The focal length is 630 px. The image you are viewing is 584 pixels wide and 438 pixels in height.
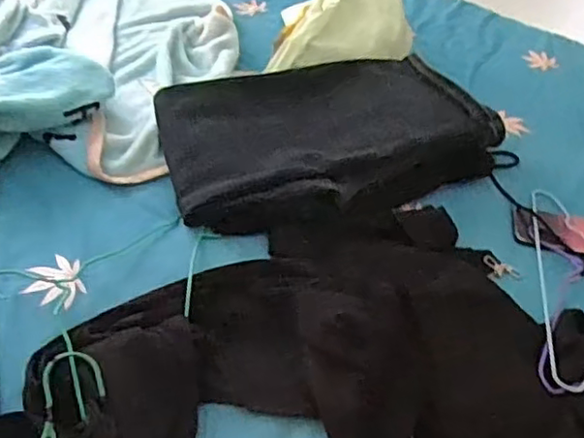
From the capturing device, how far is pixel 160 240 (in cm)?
83.7

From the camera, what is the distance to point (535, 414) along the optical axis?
65.2 cm

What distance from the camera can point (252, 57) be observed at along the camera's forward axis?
1.143 meters

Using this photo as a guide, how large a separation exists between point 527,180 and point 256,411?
0.592 metres

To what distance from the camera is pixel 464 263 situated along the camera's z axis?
817 millimetres

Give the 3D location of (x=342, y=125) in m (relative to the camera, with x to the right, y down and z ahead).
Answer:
(0.076, -0.141, 0.951)

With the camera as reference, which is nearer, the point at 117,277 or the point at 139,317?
the point at 139,317

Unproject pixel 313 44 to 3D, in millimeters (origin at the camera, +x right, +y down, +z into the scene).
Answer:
(35, -289, 1041)

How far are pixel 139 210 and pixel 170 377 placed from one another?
0.284m

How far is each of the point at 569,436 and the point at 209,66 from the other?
0.787 m

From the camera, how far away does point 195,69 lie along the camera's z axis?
42.50 inches

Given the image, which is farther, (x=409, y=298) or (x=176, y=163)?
(x=176, y=163)

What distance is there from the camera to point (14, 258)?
0.775m

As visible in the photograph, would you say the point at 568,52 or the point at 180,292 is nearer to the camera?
the point at 180,292

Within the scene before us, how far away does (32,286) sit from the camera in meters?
0.741

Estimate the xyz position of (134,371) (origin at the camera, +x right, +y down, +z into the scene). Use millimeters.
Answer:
(-160, 155, 641)

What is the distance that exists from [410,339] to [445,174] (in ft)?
1.044

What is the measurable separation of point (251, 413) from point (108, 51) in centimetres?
75.4

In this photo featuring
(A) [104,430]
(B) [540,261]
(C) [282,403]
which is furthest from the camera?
(B) [540,261]

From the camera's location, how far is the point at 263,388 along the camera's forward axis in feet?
2.227

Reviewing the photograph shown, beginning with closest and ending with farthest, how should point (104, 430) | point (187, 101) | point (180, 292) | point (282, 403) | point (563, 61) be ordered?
point (104, 430) < point (282, 403) < point (180, 292) < point (187, 101) < point (563, 61)

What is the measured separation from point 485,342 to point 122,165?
1.784ft

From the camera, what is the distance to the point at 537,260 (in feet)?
2.771
